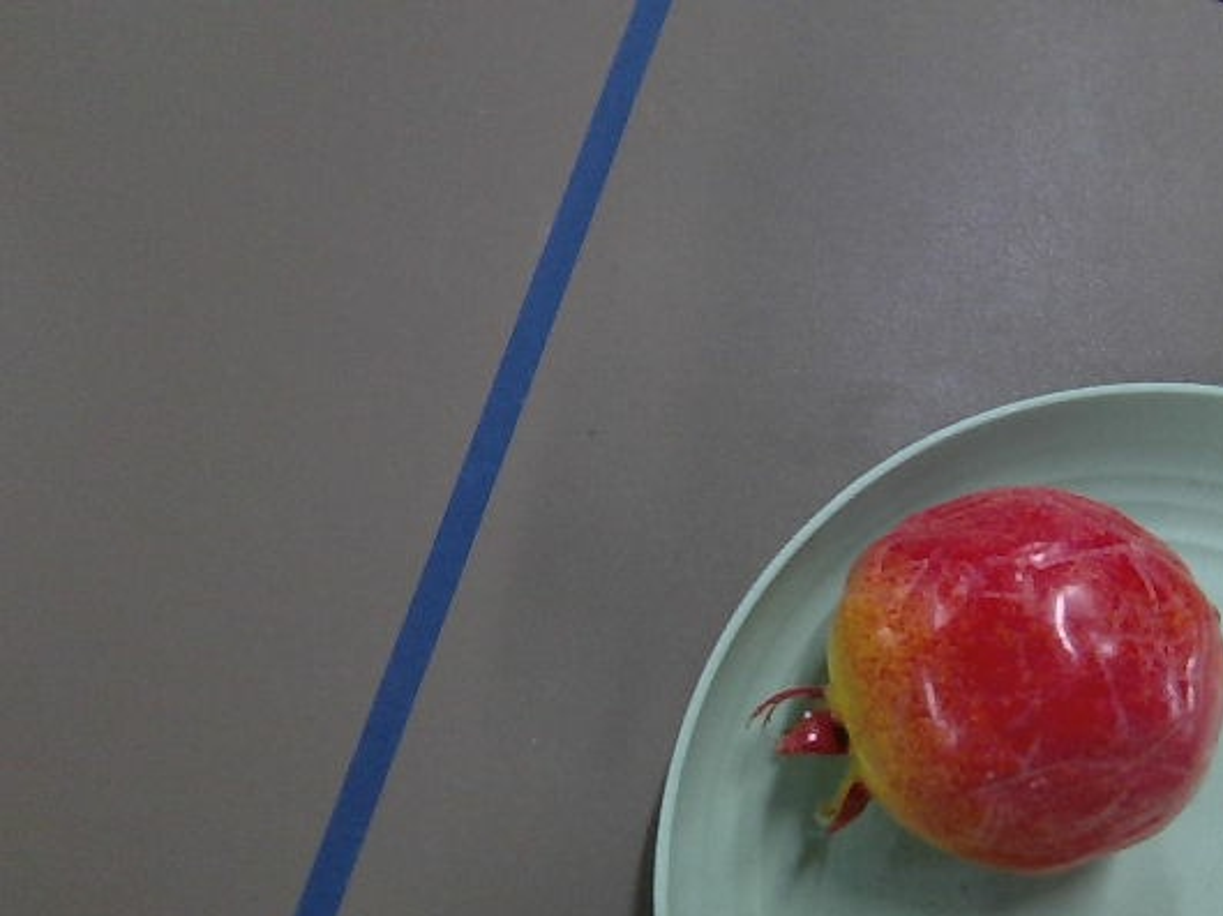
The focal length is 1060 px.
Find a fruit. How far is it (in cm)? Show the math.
Position in the image: (1028, 691)
Edges: (846, 584), (1182, 808)
Apparent size = sqrt((1182 - 846)**2 + (808 - 584)**2) = 404 px
Physical size ~ 7.6 cm
Distance = focal length * physical size / apparent size = 1060 * 7.6 / 404 = 19.9 cm
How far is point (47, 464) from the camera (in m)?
0.28
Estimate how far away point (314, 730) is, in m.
0.27
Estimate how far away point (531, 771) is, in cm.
26.2
